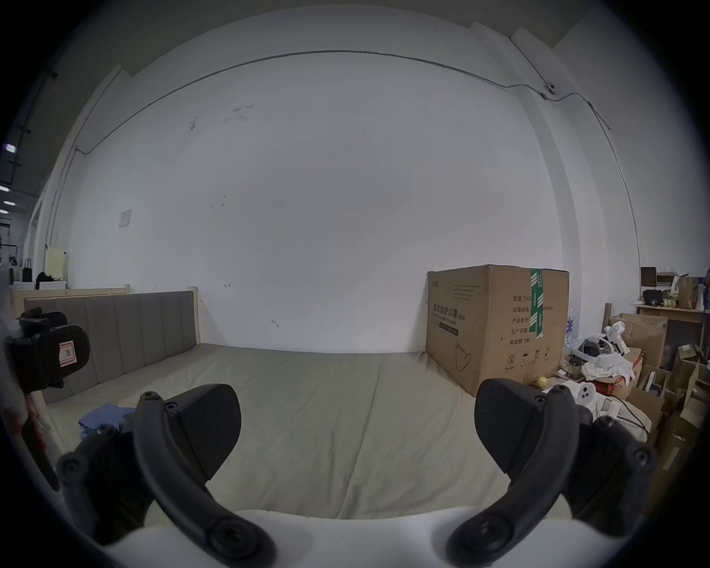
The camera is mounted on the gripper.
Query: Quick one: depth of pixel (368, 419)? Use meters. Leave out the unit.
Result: 0.6
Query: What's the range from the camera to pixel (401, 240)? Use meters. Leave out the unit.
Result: 1.2
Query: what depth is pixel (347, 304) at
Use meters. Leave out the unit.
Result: 1.2
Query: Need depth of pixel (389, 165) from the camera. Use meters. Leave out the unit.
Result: 1.2
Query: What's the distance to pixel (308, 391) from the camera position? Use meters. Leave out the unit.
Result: 0.7
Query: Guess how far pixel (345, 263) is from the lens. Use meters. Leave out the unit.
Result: 1.2
